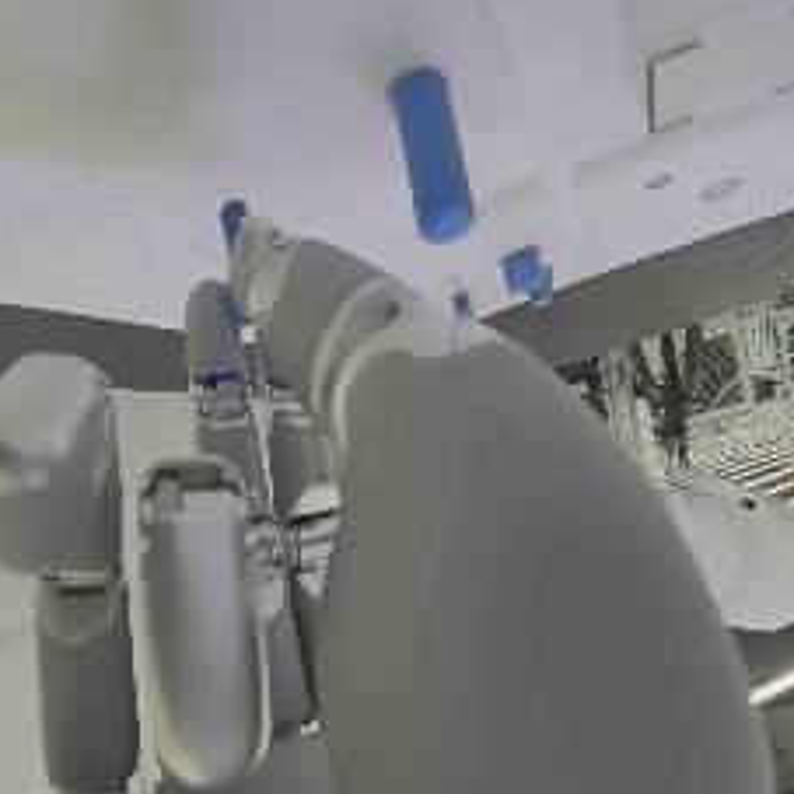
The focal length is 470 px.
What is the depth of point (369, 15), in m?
0.104
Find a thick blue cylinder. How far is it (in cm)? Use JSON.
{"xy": [421, 106], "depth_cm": 11.8}
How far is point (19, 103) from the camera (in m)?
0.090
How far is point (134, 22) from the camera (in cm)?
8.6
